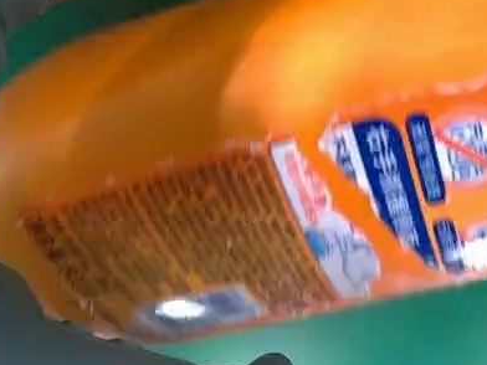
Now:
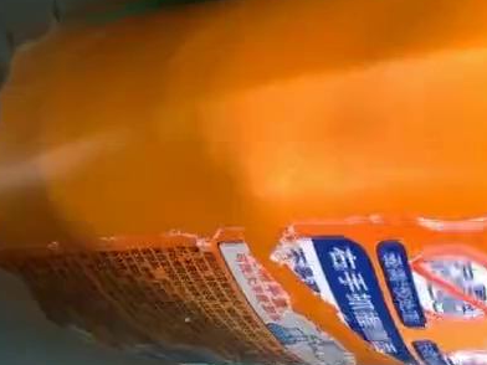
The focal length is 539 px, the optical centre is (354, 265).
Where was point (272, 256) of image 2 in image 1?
[317, 148]
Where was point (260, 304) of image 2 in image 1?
[302, 207]
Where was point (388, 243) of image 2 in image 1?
[415, 116]
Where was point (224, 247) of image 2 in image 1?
[274, 148]
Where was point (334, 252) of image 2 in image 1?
[371, 134]
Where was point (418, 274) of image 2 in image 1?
[439, 143]
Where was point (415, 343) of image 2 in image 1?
[436, 225]
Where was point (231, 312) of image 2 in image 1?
[273, 224]
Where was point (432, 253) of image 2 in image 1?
[450, 118]
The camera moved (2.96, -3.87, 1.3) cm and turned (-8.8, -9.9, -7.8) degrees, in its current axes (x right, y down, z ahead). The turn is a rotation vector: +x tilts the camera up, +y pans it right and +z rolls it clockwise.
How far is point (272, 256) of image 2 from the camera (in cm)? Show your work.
In image 1: (317, 148)
Lens distortion: small
Without the rotation = (317, 148) rotated by (8.8, 9.9, 7.8) degrees = (434, 59)
Disparity in y = 59 - 256 = -197 px
Pixels from centre = 59 - 265 = -206 px
Depth = (focal length * move down - pixels from centre * move ahead) / disparity = (539 * (-3.87) - (-206) * 1.3) / (-197) = (-2085.93 - (-267.8)) / (-197) = -1818.13 / (-197) = 9.2 cm
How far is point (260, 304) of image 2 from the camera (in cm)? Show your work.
In image 1: (302, 207)
Lens distortion: small
Without the rotation = (302, 207) rotated by (8.8, 9.9, 7.8) degrees = (409, 121)
Disparity in y = 121 - 304 = -183 px
Pixels from centre = 121 - 265 = -144 px
Depth = (focal length * move down - pixels from centre * move ahead) / disparity = (539 * (-3.87) - (-144) * 1.3) / (-183) = (-2085.93 - (-187.2)) / (-183) = -1898.73 / (-183) = 10.4 cm
